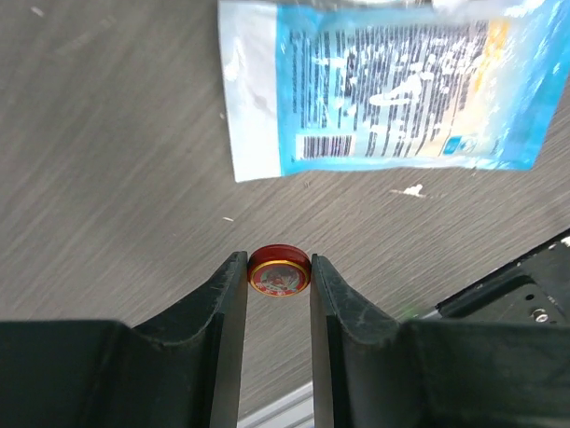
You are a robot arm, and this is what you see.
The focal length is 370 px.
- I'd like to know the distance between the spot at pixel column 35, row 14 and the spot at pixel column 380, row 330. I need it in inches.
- 9 in
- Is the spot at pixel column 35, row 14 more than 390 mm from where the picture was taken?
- No
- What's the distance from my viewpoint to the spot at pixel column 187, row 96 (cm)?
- 20 cm
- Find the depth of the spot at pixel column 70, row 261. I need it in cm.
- 26 cm
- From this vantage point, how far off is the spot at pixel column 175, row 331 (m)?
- 0.07 m
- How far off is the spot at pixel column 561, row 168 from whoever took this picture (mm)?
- 226 mm
